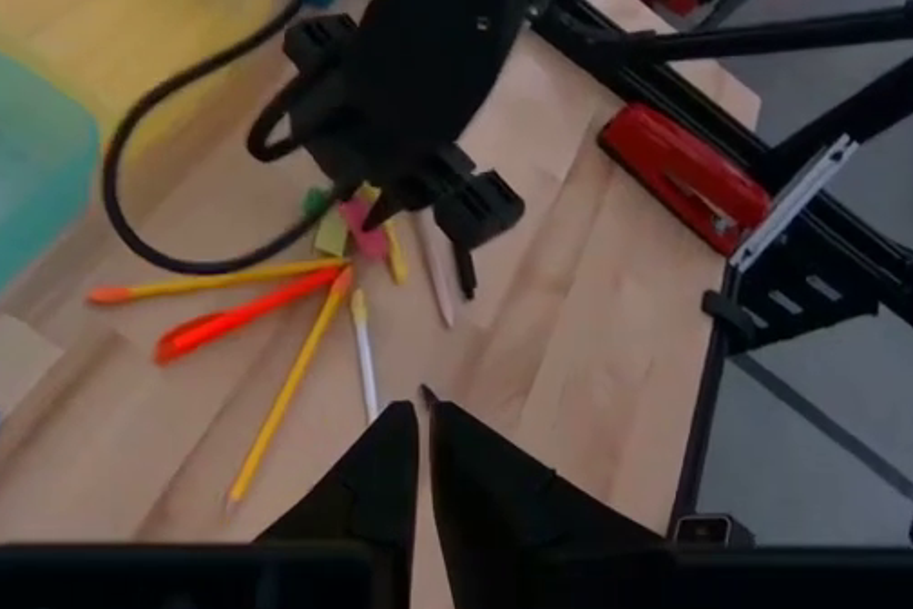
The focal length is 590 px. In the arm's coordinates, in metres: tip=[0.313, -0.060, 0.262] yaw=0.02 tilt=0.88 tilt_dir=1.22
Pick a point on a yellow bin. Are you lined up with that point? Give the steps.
Yellow bin: at (104, 46)
Spot straight below the gripper: (205, 555)
Error right in the image ≈ -0.115 m
Error up in the image ≈ 0.339 m
Image right, in the arm's axes = (cos(yaw), sin(yaw)) = (cos(0.02), sin(0.02)) = (1.000, 0.020)
Image up, in the arm's axes = (-sin(yaw), cos(yaw)) = (-0.020, 1.000)
Move = error right · image right + error up · image up = -0.115 · (1.000, 0.020) + 0.339 · (-0.020, 1.000) = (-0.122, 0.337) m
Goal = tip + move = (0.313, -0.060) + (-0.122, 0.337) = (0.191, 0.277) m
Distance to move = √((-0.122)² + 0.337²) = 0.358 m
Lined up (within 0.02 m)? 0.358 ≥ 0.02, so no
